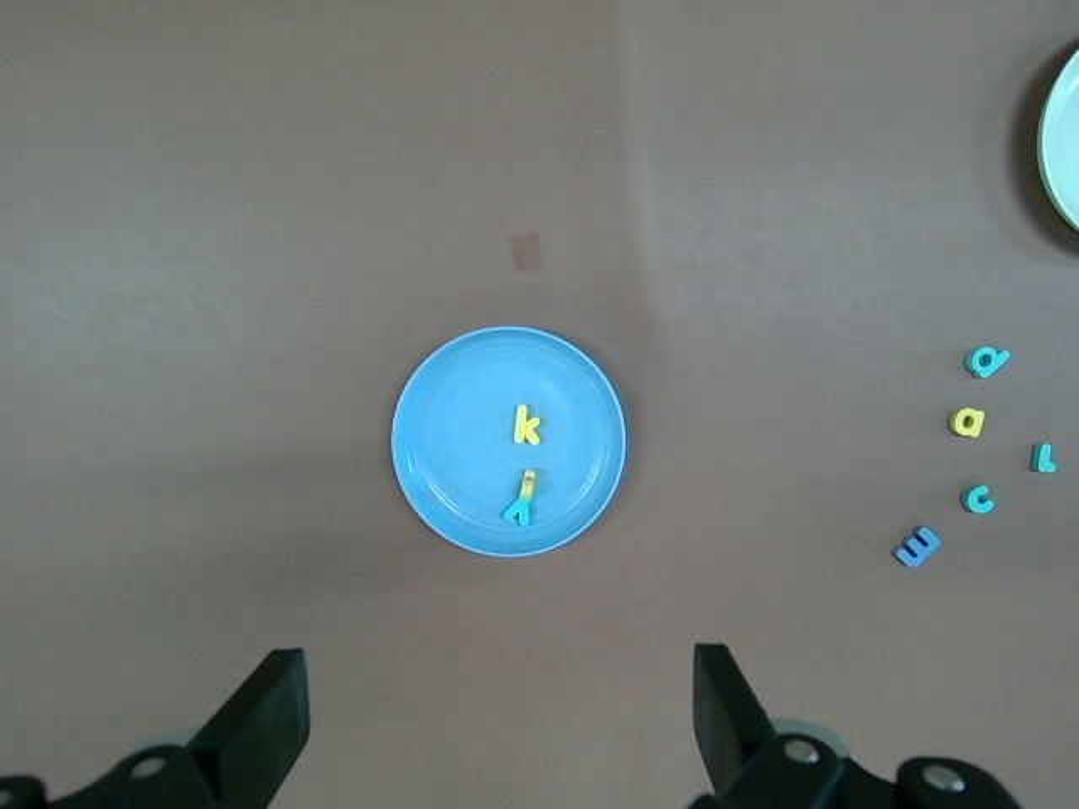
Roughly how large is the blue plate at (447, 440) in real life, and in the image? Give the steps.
Actual size: about 19.9 cm
Opposite edges: (391, 442), (626, 442)
Apparent size = 626 - 391 = 235 px
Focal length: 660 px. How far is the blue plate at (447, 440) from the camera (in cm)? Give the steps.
Depth = focal length * actual size / apparent size = 660 * 19.9 / 235 = 55.9 cm
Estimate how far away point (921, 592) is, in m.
0.60
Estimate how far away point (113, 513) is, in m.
0.58
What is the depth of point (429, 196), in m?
0.56
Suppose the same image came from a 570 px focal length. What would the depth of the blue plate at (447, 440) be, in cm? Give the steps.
Depth = focal length * actual size / apparent size = 570 * 19.9 / 235 = 48.3 cm
